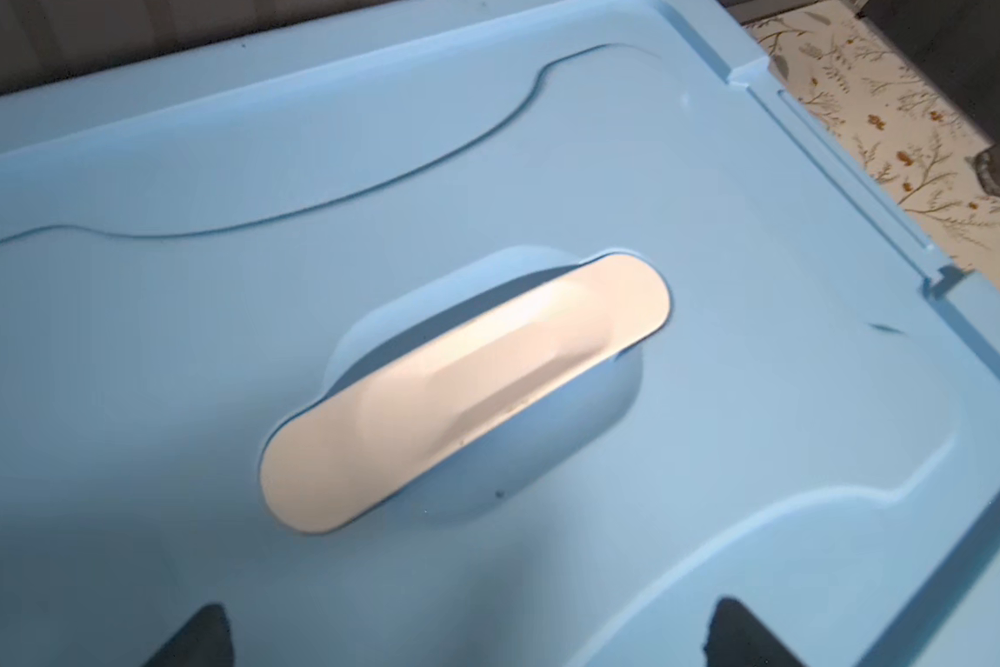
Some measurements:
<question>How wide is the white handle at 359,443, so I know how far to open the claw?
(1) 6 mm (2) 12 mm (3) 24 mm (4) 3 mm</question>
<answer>(3) 24 mm</answer>
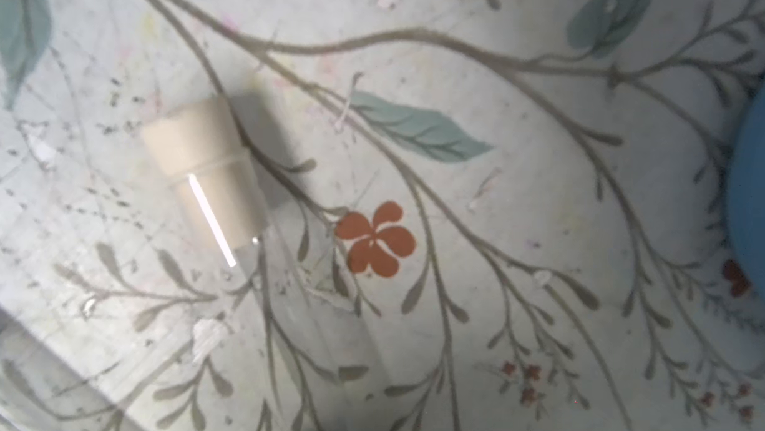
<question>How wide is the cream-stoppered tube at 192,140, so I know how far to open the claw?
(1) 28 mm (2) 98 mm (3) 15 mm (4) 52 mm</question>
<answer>(3) 15 mm</answer>
